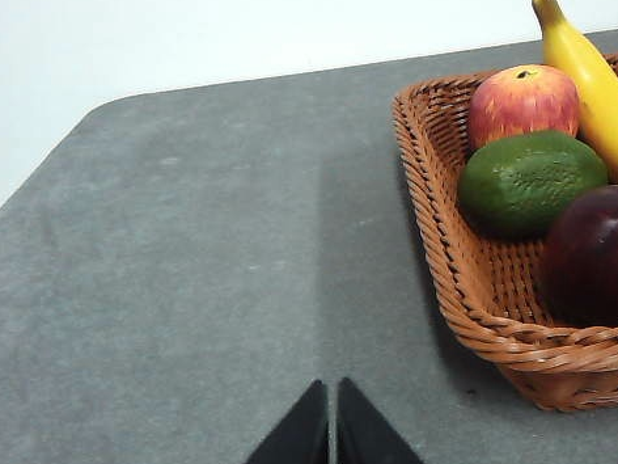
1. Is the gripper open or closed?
It looks nearly closed, with a small gap.
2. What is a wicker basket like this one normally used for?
Holding or carrying things
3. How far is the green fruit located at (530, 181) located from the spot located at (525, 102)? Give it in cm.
The 3D distance between the green fruit located at (530, 181) and the spot located at (525, 102) comes to 6.9cm.
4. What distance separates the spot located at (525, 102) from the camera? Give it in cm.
The distance between the lens and the spot located at (525, 102) is 35.5cm.
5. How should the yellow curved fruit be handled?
Hold it gently around the middle so that it doesn't bruise.
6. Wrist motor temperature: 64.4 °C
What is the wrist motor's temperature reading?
64.4 °C
